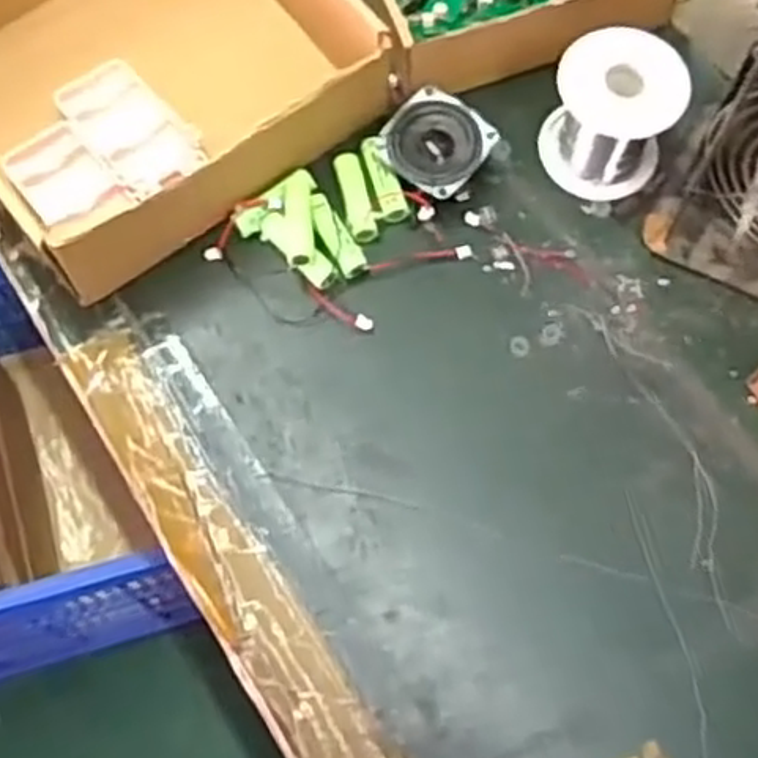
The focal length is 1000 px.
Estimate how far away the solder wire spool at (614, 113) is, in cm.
53.4
